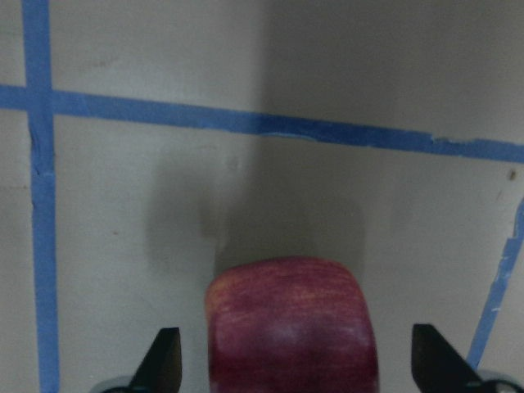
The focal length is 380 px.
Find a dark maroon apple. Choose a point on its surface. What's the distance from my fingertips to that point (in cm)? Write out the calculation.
Where the fingertips would meet: at (293, 334), depth ≈ 16.0 cm
Dark maroon apple: at (290, 331), depth ≈ 13.7 cm
Forward = object depth - fingertip depth = 13.7 - 16.0 = -2.3 cm
Right of the fingertips ≈ -0.3 cm
Down from the fingertips ≈ -0.9 cm
Total distance = sqrt(forward^2 + right^2 + down^2) = sqrt((-2.3)^2 + (-0.3)^2 + (-0.9)^2) = 2.5 cm
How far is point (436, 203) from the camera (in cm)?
19.6
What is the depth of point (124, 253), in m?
0.18
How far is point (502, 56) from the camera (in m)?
0.18
